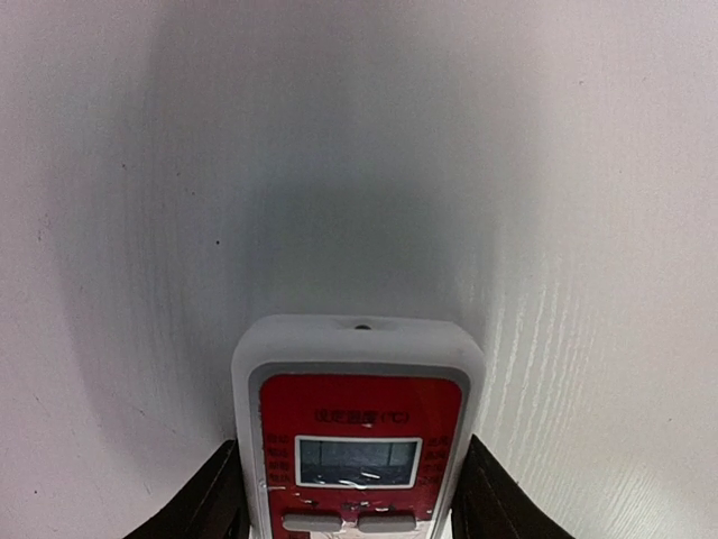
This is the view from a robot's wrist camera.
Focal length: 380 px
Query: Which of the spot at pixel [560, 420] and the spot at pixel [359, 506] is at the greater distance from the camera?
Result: the spot at pixel [560, 420]
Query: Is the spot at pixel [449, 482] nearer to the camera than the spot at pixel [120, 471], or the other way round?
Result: the spot at pixel [449, 482]
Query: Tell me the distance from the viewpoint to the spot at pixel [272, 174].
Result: 80 mm
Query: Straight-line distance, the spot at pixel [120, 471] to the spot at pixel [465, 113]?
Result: 145 mm
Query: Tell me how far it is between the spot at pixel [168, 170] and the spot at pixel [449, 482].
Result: 97 mm
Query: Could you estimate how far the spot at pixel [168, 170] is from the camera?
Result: 79 mm
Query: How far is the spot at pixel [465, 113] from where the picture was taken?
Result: 78 mm
